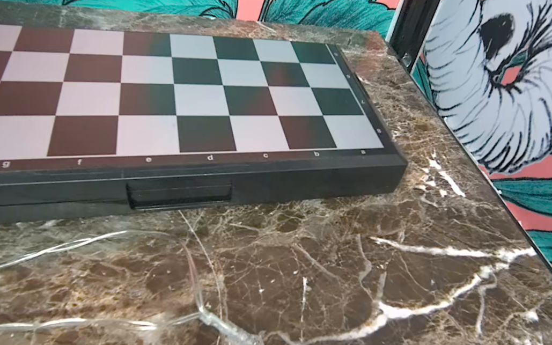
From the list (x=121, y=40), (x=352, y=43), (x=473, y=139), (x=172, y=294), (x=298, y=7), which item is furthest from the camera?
(x=298, y=7)

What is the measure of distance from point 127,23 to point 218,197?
0.226 metres

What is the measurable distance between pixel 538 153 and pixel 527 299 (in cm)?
15.6

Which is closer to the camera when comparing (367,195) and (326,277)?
(326,277)

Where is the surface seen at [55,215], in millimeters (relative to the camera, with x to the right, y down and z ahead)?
(-116, 23, 197)

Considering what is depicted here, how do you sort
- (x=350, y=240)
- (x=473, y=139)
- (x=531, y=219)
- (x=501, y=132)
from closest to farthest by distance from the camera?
(x=350, y=240), (x=531, y=219), (x=501, y=132), (x=473, y=139)

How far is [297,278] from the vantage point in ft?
0.631

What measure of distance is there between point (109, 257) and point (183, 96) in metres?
0.105

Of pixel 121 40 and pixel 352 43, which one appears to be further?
pixel 352 43

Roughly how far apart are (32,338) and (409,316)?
0.591 feet

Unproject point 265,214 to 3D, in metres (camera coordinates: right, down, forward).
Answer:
(-0.006, 0.025, 0.222)

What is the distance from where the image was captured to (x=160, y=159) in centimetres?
20.2

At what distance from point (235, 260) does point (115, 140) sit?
0.089 metres

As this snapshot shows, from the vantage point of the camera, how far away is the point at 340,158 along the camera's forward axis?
8.86 inches

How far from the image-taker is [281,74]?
0.921 ft

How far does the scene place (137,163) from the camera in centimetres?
19.7

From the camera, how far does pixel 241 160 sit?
211 millimetres

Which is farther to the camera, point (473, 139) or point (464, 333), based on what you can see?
point (473, 139)

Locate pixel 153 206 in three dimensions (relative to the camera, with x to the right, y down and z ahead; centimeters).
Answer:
(-6.9, 1.9, 20.8)

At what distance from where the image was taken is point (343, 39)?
0.413 m

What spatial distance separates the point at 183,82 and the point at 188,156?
6.8 centimetres

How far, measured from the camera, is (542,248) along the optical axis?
11.60 inches

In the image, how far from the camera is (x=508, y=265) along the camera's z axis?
0.218 meters
